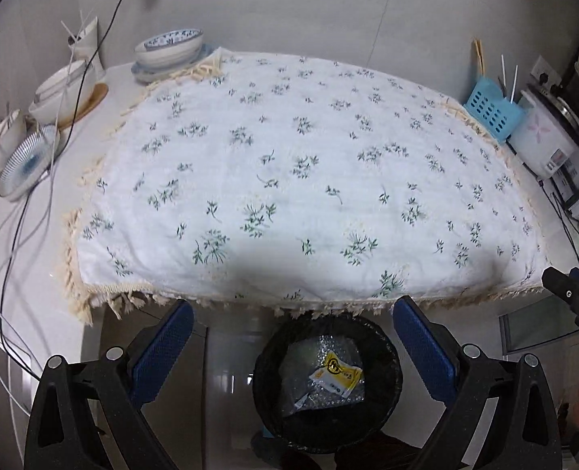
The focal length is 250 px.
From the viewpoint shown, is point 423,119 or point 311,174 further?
point 423,119

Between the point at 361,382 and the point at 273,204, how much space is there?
17.83 inches

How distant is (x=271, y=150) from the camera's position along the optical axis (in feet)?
1.049

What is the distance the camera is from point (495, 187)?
1.194 feet

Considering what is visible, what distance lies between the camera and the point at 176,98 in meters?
0.363

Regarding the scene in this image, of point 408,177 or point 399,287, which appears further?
point 408,177

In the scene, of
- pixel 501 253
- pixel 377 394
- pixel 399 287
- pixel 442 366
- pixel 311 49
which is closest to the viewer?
pixel 442 366

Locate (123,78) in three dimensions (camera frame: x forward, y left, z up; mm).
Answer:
(421, 412, 388)

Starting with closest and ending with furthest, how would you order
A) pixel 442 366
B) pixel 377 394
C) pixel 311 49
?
pixel 442 366, pixel 377 394, pixel 311 49

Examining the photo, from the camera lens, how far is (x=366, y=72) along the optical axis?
492 millimetres

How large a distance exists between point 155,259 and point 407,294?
283mm

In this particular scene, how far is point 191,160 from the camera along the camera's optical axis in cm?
29.9

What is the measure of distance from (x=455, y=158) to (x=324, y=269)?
0.356 m

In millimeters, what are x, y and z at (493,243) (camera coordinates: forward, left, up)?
(296, -324, -13)

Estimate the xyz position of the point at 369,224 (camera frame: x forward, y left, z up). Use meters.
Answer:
(0.282, -0.094, 0.012)

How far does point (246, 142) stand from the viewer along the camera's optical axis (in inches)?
12.71

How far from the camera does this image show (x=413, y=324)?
88 millimetres

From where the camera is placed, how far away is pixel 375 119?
39.1cm

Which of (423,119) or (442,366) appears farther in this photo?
(423,119)

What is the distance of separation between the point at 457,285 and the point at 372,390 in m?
0.325

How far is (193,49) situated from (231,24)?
143 millimetres

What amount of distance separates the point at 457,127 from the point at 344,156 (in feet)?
1.201

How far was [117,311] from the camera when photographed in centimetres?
23.7
